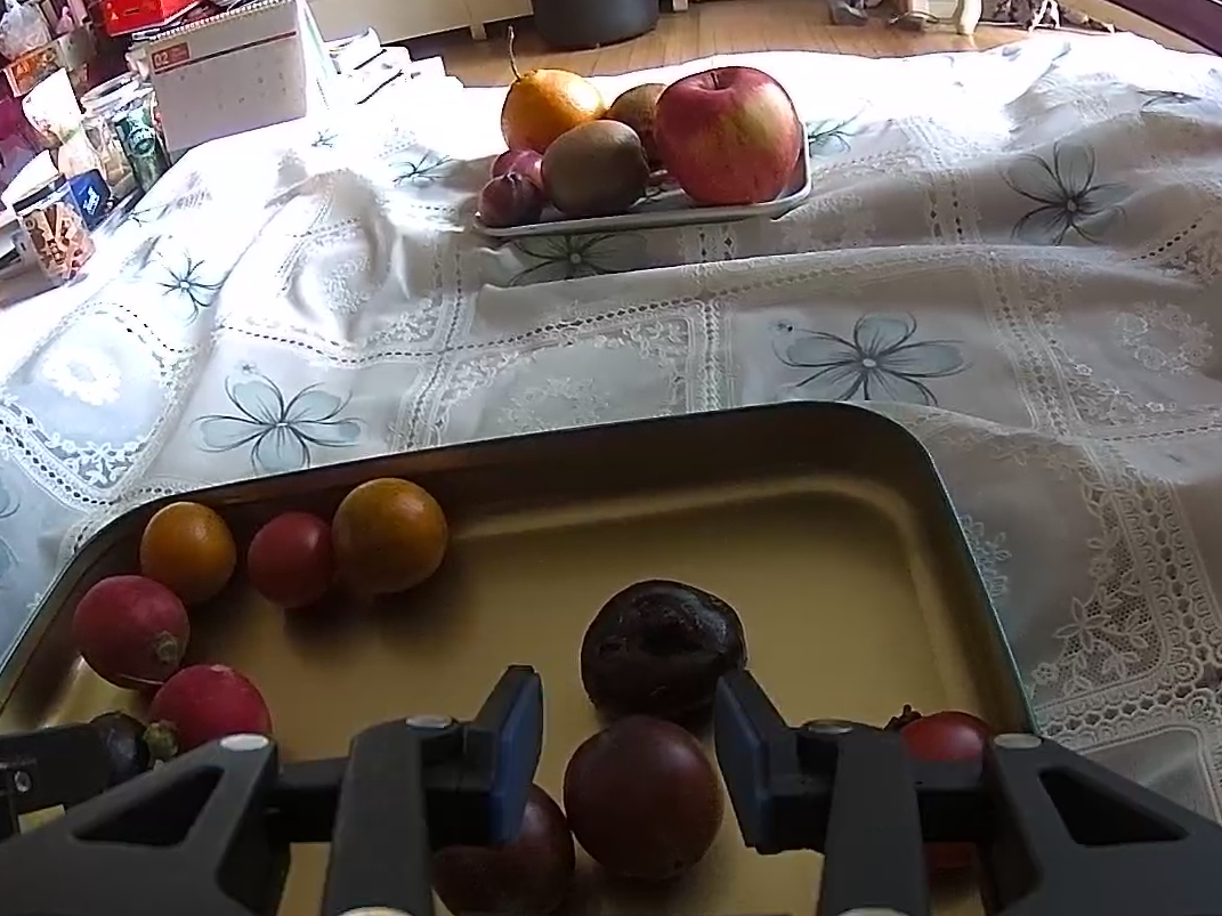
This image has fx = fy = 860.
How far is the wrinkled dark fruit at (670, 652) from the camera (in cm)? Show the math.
True span: about 4.4 cm
Edges: (583, 640), (746, 664)
Apparent span = sqrt((746 - 583)^2 + (664 - 640)^2) = 165 px
Distance from the camera = focal length * true span / apparent span = 860 * 4.4 / 165 = 22.9 cm
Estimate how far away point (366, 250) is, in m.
0.483
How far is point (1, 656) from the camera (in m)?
0.254
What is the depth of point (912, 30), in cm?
217.8
